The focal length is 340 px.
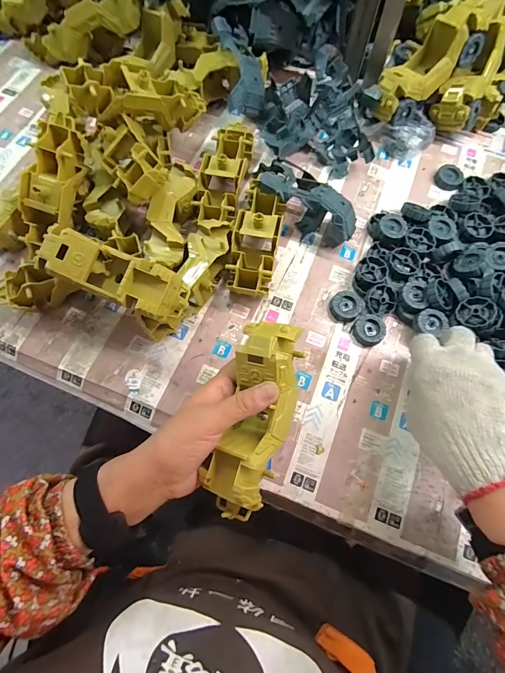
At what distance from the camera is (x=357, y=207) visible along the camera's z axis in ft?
1.627

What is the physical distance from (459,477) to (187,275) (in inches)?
12.78

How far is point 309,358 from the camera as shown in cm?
42.1

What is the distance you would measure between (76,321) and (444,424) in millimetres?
430

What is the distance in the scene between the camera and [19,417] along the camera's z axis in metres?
1.114

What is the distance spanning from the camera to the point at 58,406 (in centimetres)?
114.4

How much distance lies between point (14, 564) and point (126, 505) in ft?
0.269

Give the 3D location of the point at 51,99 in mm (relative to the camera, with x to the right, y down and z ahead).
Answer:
(-300, -356, 514)

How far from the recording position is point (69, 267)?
367mm

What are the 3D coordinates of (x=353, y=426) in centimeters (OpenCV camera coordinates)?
(11.7, 10.4, 39.6)

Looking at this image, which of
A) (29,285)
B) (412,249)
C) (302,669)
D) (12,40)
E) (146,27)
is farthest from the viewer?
(12,40)

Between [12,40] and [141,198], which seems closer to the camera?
[141,198]

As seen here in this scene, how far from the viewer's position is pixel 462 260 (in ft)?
1.454

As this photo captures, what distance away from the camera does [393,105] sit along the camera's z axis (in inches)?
19.13

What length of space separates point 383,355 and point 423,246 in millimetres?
157

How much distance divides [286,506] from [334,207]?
0.357 meters

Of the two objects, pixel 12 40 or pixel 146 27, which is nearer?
pixel 146 27

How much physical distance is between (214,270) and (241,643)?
14.51 inches

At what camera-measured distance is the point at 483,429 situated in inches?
11.41

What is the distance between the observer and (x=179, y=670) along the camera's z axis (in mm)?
238

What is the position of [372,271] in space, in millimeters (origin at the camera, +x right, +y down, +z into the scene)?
(153, -83, 437)

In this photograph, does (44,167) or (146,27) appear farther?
(146,27)

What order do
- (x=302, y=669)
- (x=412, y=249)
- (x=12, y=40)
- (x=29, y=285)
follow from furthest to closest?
(x=12, y=40), (x=412, y=249), (x=29, y=285), (x=302, y=669)
